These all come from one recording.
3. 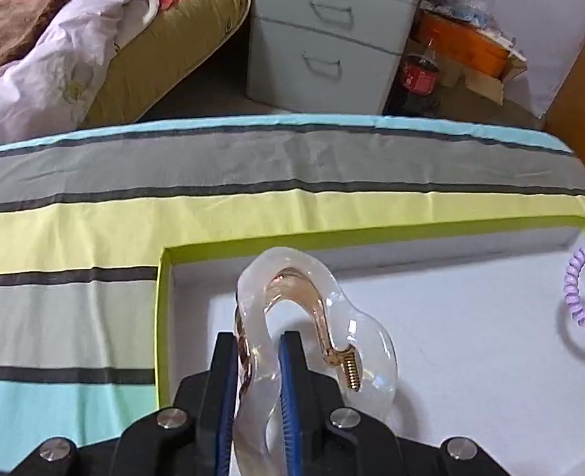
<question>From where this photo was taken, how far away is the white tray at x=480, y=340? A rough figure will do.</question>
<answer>183 mm</answer>
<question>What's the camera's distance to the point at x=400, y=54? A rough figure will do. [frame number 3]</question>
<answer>824 mm</answer>
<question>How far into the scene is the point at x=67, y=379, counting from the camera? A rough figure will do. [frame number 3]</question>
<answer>142 mm</answer>
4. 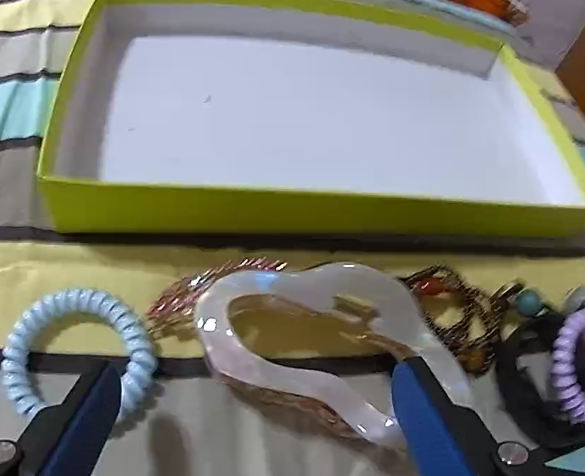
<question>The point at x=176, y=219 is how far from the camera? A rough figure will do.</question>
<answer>157 mm</answer>
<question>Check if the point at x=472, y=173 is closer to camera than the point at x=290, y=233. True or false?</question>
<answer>false</answer>
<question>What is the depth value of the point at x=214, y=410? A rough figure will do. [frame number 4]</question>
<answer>137 mm</answer>
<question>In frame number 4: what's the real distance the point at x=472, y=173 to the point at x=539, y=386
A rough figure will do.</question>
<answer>121 mm</answer>
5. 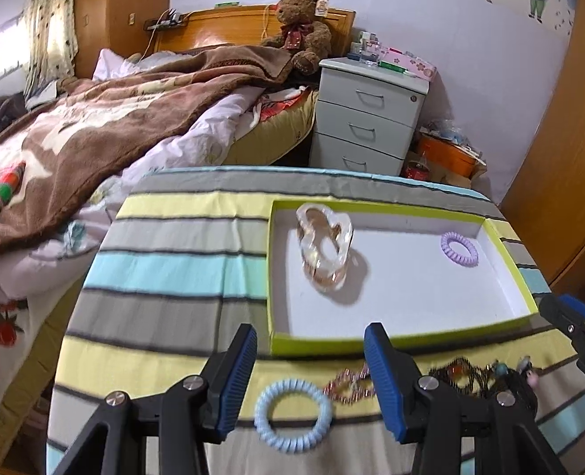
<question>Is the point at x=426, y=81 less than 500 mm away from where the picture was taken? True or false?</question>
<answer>false</answer>
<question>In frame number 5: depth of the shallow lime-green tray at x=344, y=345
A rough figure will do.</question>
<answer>178 mm</answer>
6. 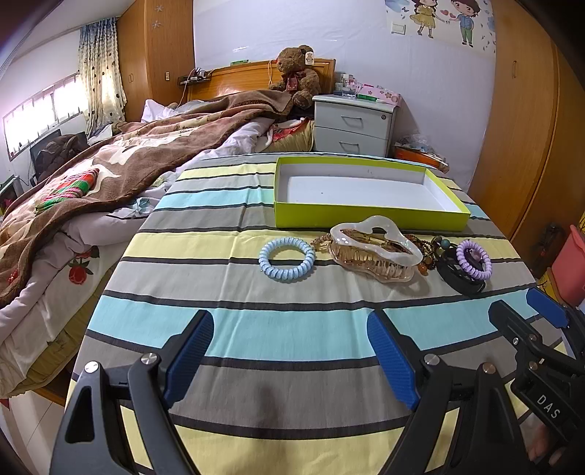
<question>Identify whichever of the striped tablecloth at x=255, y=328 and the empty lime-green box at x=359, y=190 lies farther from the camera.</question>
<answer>the empty lime-green box</answer>
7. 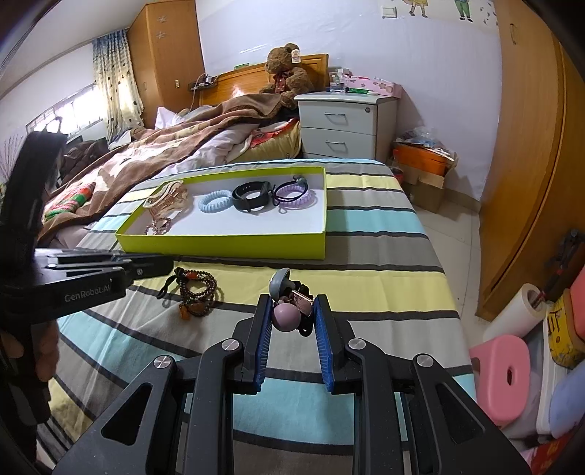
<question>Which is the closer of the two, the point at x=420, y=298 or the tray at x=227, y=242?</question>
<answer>the point at x=420, y=298</answer>
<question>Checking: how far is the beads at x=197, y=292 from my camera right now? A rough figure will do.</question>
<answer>198 mm</answer>
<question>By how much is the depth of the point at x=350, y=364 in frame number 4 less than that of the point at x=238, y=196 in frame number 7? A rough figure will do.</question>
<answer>136 mm</answer>
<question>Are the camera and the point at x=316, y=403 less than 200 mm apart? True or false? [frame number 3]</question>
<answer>true</answer>
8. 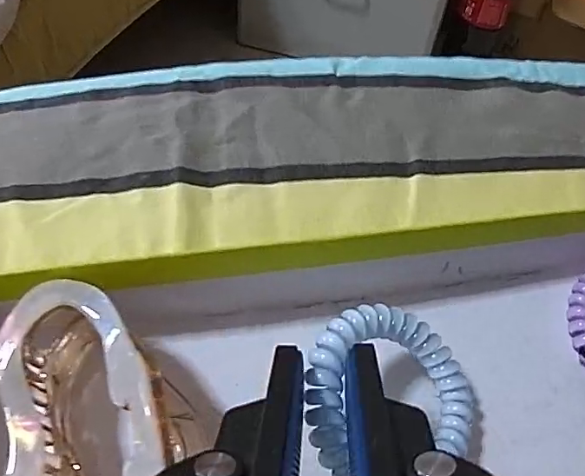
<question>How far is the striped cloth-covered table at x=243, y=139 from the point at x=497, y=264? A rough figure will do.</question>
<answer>108 mm</answer>
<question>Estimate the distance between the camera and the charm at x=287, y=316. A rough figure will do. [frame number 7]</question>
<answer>108 mm</answer>
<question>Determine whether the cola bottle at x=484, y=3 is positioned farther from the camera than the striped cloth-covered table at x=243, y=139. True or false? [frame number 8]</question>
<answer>true</answer>
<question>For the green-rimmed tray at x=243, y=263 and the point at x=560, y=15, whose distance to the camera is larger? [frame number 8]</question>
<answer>the point at x=560, y=15</answer>
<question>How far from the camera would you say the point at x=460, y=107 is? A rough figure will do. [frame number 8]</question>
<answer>231 mm</answer>
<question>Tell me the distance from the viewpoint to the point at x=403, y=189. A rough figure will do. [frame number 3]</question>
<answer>238 mm</answer>
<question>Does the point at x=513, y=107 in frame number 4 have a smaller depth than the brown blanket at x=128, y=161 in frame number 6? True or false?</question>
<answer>true</answer>
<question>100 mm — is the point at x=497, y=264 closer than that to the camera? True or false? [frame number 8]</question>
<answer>false</answer>
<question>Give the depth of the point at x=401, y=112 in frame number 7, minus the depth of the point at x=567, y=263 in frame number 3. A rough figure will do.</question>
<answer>798 mm</answer>
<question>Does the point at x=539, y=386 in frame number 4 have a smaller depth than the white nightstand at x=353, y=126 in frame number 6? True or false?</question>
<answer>true</answer>
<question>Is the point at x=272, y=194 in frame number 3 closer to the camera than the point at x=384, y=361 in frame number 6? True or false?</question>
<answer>false</answer>
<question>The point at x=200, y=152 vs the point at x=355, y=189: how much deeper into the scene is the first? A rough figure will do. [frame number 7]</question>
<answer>403 mm</answer>
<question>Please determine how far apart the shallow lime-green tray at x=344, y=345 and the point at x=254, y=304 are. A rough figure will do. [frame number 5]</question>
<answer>84 mm</answer>
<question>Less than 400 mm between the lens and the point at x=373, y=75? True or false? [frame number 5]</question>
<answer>false</answer>
